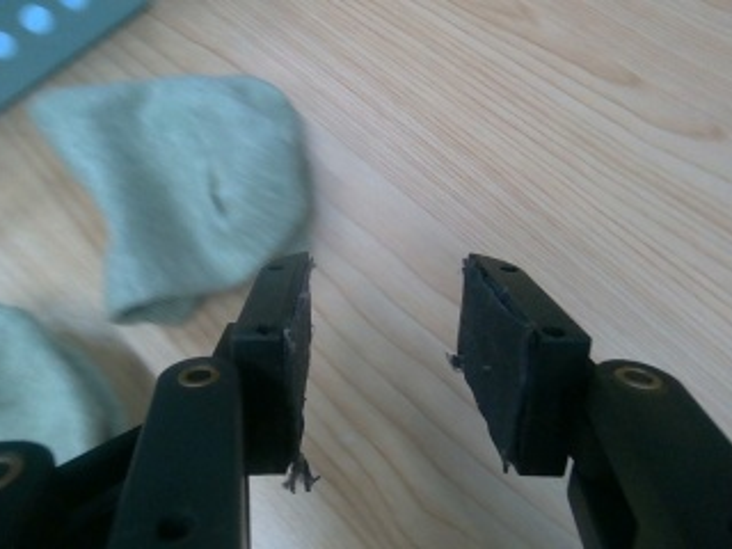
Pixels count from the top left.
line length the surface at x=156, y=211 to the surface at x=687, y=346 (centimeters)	16.2
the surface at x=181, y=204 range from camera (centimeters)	14.4
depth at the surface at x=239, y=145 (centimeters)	14.5
